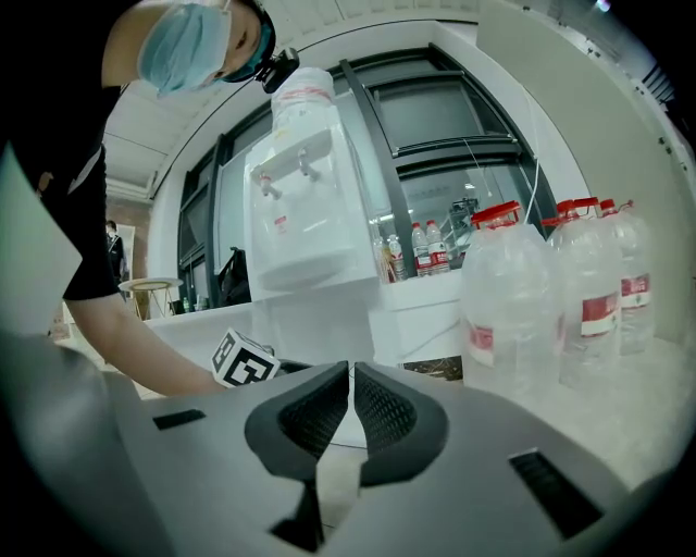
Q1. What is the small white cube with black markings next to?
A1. The person's hand

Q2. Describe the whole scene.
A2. The view is a wide, rounded indoor shot with a gripper's dark textured jaws at the bottom. A masked person in a dark top leans in from the left, and a white water dispenser stands in front of dark-framed windows. Large clear bottles with red caps stand on the right, with smaller bottles on the windowsill.

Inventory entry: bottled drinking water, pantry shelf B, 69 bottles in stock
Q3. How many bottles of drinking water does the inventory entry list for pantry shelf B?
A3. The entry lists 69 bottles in stock.

Q4. Figure out whether the dispenser at (310,208) or the point at (361,138) is nearer the camera.
A4. the dispenser at (310,208)

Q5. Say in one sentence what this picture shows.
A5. A fisheye view from a gripper shows a person in a face mask leaning over near a white water dispenser and several clear plastic bottles.

Q6. What is the distance between the camera and the point at (472,318)? Roughly is fine. Spell it out.
A6. thirty-three centimetres

Q7. Depth reading at the point at (280,152)? Roughly is fine. Spell it out.
A7. thirty-four centimetres

